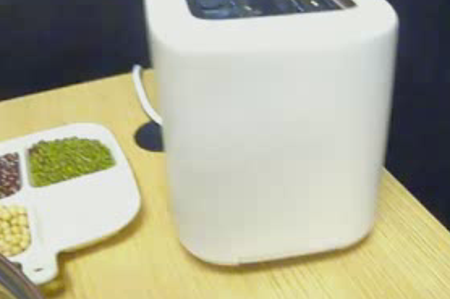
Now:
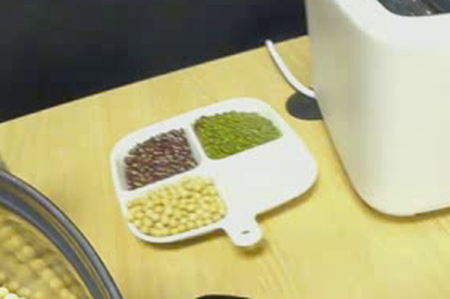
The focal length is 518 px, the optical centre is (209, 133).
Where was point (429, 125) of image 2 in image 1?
[246, 156]
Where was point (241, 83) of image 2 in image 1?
[96, 108]
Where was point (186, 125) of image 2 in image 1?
[22, 149]
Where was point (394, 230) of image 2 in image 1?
[216, 282]
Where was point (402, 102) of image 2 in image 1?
[207, 126]
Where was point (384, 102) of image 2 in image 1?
[199, 121]
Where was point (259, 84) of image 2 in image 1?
[114, 111]
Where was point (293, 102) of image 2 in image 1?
[142, 131]
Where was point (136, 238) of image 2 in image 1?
out of view
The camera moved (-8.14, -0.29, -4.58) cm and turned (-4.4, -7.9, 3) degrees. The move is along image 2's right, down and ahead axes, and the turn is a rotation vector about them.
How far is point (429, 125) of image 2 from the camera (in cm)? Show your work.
Same point in image 1: (246, 156)
Lens distortion: too large to triangulate
Estimated depth ≈ 29.8 cm
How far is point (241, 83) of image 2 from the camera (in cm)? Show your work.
Same point in image 1: (96, 108)
Lens distortion: too large to triangulate
Estimated depth ≈ 57.7 cm
